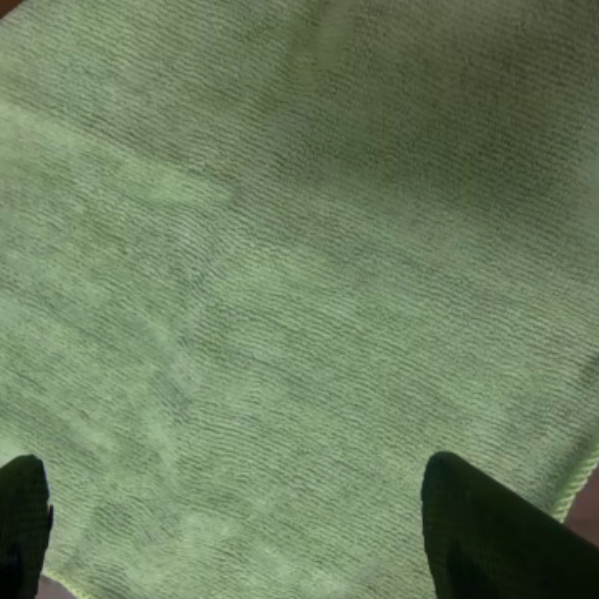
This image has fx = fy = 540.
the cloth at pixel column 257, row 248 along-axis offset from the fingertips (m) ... 0.111
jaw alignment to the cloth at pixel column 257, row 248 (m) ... 0.010 to the right, then 0.007 up
